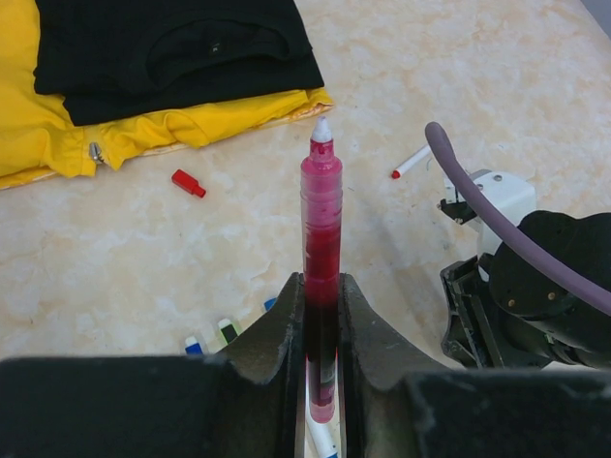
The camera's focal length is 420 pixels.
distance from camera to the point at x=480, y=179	30 cm
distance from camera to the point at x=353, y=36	54 cm
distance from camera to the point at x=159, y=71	42 cm
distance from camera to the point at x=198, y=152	44 cm
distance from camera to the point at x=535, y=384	3 cm
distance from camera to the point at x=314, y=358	13 cm
